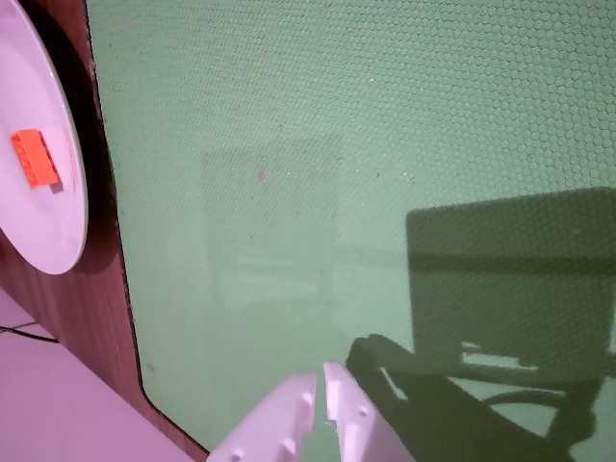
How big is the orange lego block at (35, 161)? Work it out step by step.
True span ≈ 3.7 cm
Endpoints: (23, 130), (45, 184)
Span in pixels = √((45 − 23)² + (184 − 130)²) = 58 px
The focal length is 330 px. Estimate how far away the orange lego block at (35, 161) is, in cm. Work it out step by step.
Distance = focal length × true span / span in pixels = 330 × 3.7 / 58 = 21.1 cm
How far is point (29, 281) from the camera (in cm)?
37.8
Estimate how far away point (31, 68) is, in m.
0.20
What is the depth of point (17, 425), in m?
0.31
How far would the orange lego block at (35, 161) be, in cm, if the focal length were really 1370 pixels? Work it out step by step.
Distance = focal length × true span / span in pixels = 1370 × 3.7 / 58 = 87.4 cm
